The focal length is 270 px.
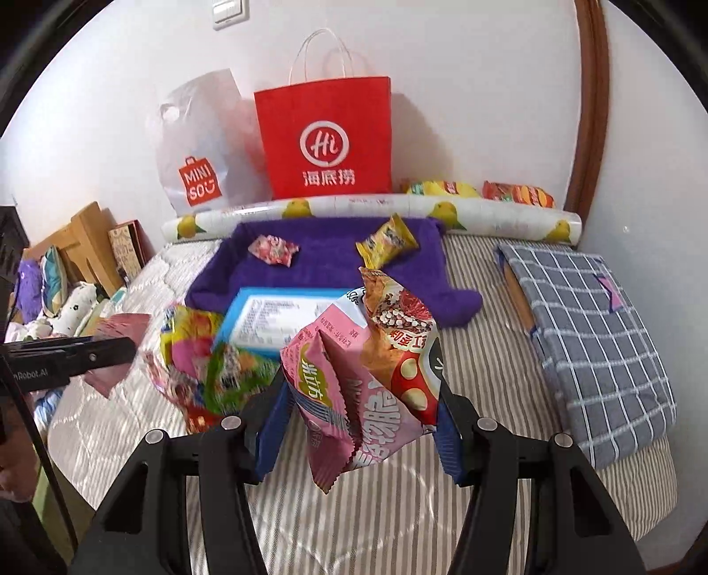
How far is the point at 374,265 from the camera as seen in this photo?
37.9 cm

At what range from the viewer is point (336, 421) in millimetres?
88

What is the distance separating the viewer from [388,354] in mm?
87

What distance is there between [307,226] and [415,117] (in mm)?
321

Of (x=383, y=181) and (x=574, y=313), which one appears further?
(x=383, y=181)

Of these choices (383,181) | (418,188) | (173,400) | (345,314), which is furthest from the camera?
(418,188)

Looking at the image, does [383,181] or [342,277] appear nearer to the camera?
[342,277]

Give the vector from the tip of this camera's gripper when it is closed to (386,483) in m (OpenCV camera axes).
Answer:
(0.021, 0.113, 0.058)

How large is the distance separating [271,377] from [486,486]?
0.594 feet

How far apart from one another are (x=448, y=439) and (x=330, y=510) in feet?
0.538

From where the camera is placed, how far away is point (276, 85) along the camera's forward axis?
0.414 m

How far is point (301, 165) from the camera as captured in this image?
437mm

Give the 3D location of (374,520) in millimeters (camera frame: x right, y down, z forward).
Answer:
(11, 173, 164)

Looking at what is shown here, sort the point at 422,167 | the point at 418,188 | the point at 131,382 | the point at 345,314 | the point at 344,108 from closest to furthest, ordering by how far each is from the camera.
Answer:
the point at 345,314
the point at 131,382
the point at 344,108
the point at 418,188
the point at 422,167

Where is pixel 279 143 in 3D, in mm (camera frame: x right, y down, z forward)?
(-140, -277, 406)

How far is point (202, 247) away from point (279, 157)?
0.773 feet

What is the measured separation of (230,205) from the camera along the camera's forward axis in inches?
18.22

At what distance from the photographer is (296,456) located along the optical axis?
207 millimetres

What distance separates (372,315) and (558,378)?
0.783 ft

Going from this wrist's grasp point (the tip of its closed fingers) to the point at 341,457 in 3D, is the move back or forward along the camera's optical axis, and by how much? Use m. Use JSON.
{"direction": "back", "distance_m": 0.038}

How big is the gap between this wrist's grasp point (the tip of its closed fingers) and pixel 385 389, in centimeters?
4.6

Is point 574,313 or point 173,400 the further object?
point 574,313

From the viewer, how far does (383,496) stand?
0.179 metres

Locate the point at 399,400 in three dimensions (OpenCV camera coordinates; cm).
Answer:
(1.3, 3.3, 8.7)

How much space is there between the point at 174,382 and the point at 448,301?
1.003 ft

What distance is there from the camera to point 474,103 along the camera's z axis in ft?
1.366

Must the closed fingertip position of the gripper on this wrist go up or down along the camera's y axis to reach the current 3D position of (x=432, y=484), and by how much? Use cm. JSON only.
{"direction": "down", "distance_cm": 11.5}
